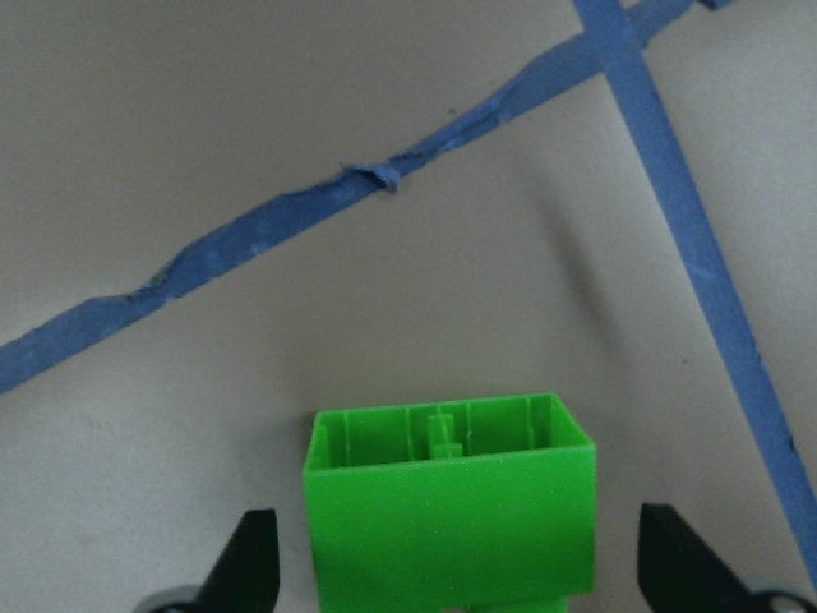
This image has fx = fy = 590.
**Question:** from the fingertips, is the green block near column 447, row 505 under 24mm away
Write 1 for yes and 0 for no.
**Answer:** 0

